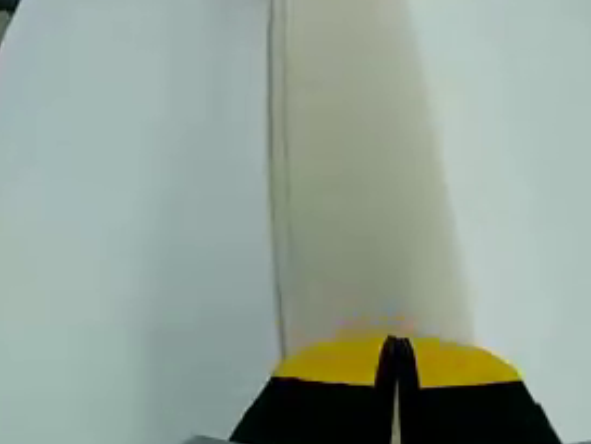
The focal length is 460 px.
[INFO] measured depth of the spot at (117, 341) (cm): 16.2
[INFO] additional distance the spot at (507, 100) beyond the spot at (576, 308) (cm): 2.8
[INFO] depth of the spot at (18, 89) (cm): 19.8
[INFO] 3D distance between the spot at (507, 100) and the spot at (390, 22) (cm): 6.3
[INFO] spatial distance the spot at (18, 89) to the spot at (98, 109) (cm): 5.7
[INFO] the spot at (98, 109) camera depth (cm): 19.1
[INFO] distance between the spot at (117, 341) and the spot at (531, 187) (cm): 17.4
